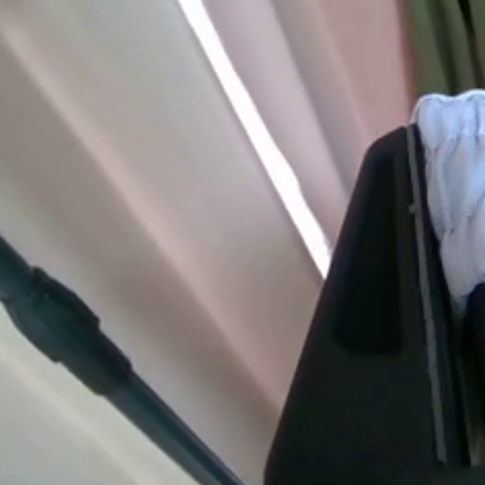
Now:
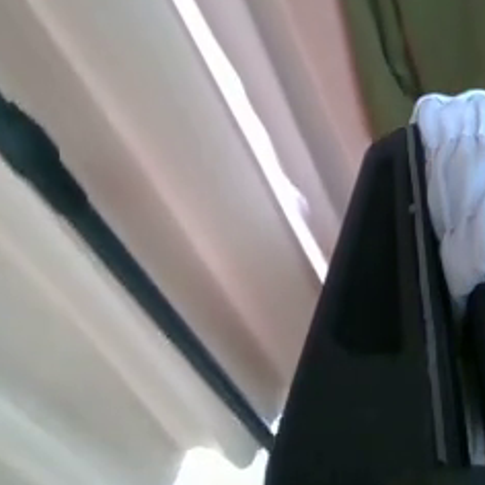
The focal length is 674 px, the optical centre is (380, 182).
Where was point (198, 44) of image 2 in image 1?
[248, 143]
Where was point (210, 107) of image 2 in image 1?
[258, 210]
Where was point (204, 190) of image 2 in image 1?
[245, 294]
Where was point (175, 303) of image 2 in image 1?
[207, 414]
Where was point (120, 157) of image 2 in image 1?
[150, 263]
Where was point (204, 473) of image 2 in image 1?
out of view
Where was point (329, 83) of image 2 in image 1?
hidden
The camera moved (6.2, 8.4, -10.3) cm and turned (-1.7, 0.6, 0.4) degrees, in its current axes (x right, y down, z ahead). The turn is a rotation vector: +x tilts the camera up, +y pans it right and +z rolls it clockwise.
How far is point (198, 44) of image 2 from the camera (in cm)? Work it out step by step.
Match in image 1: (248, 143)
Lens distortion: small
Corrected for the turn = (248, 143) rotated by (1.7, -0.6, -0.4) degrees = (240, 124)
Shift in y = 124 - 44 = 80 px
Pixels from centre = 124 - 182 = -58 px
Depth = (focal length · move down - pixels from centre · move ahead) / shift = (674 · 8.4 - (-58) · (-10.3)) / 80 = (5661.6 - 597.4) / 80 = 5064.2 / 80 = 63.3 cm
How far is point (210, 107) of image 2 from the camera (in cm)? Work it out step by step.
Match in image 1: (258, 210)
Lens distortion: small
Corrected for the turn = (258, 210) rotated by (1.7, -0.6, -0.4) degrees = (251, 191)
Shift in y = 191 - 107 = 84 px
Pixels from centre = 191 - 182 = 9 px
Depth = (focal length · move down - pixels from centre · move ahead) / shift = (674 · 8.4 - 9 · (-10.3)) / 84 = (5661.6 - (-92.7)) / 84 = 5754.3 / 84 = 68.5 cm
